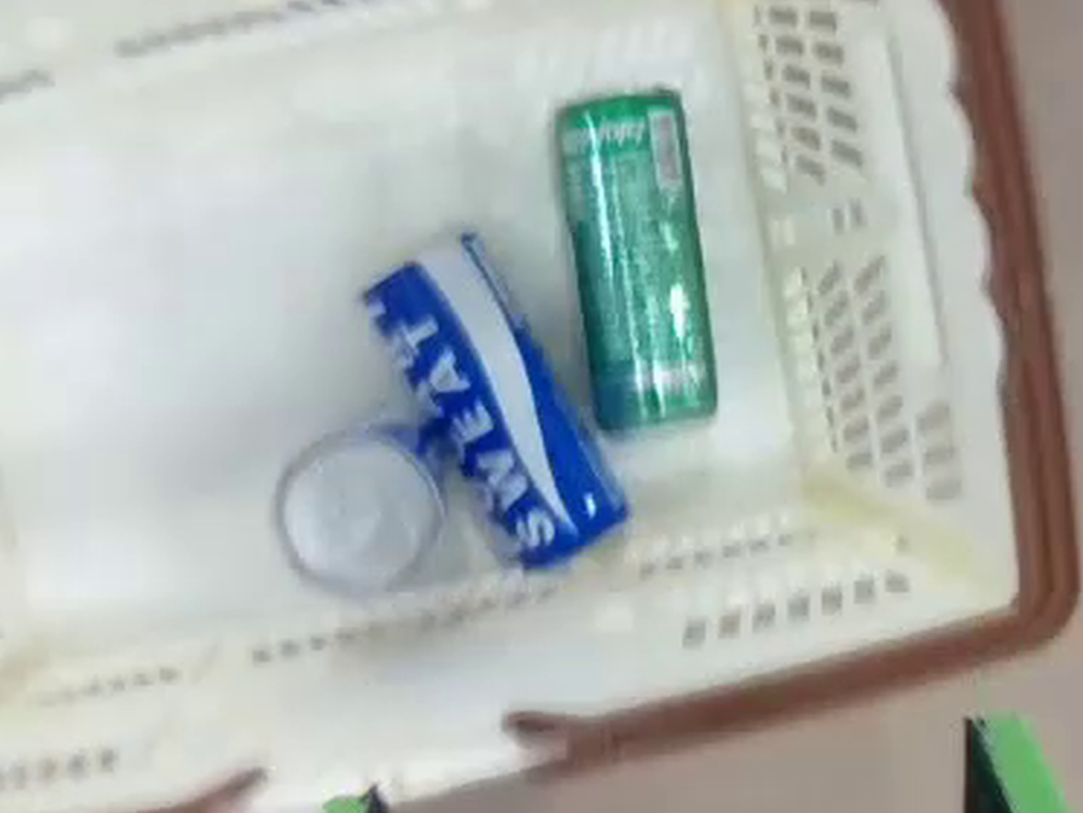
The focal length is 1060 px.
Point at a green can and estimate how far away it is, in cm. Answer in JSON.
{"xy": [625, 164], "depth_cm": 39.4}
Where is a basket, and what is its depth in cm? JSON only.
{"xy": [76, 155], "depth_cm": 38.8}
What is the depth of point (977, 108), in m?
0.25
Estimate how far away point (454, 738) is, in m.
0.27
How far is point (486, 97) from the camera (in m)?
0.42
